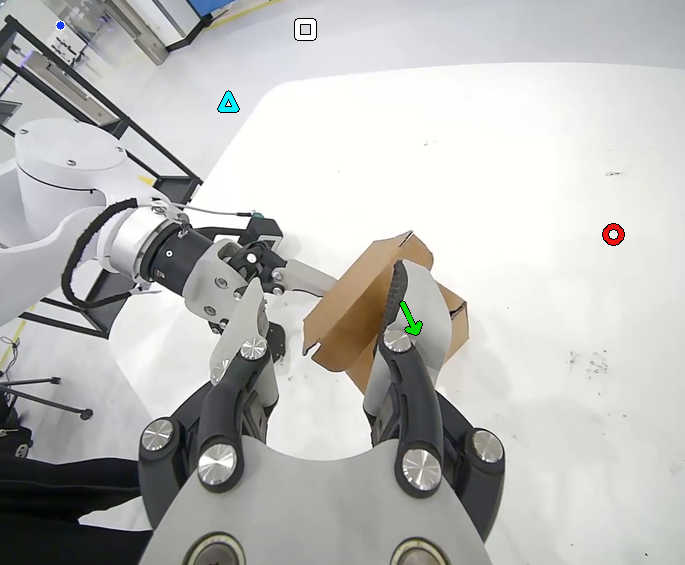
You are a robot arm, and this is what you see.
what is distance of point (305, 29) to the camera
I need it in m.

about 2.04 m

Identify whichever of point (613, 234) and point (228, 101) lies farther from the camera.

point (228, 101)

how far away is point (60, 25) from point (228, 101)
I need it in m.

about 2.88 m

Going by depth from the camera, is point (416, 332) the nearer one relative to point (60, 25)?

yes

